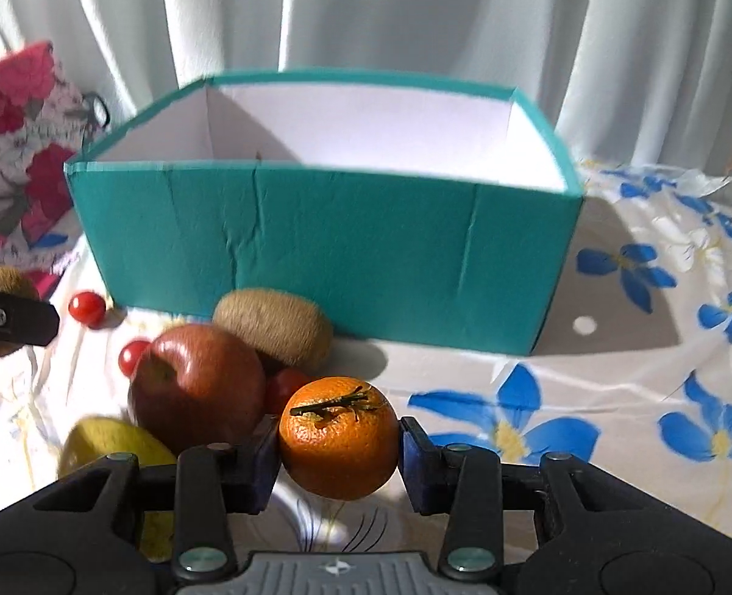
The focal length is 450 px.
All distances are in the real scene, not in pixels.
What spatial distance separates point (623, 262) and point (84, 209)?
40.9 cm

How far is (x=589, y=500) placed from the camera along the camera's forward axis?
0.072 m

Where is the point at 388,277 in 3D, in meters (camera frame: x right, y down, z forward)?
(0.012, -0.011, 0.239)

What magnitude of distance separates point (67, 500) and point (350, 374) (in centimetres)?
19.3

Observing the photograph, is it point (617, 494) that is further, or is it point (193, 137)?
point (193, 137)

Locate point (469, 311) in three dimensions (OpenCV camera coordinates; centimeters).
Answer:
(5.7, 0.7, 24.8)

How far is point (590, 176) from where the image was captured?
0.469 metres

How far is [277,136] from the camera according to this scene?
405mm

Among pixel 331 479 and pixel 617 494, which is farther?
pixel 331 479

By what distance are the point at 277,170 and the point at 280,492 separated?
150mm

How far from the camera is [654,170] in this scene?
50.1cm

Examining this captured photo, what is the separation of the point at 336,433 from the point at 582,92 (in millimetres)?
533

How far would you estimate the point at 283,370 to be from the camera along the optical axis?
0.727 feet

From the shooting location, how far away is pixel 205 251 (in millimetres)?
242

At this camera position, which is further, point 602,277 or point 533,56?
point 533,56

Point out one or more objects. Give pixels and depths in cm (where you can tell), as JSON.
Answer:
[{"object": "yellow fruit", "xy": [110, 445]}, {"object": "orange mandarin", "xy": [339, 437], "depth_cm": 11.1}, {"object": "red apple", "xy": [197, 390], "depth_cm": 18.2}]

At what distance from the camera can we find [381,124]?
0.385m

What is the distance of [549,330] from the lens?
0.283 m
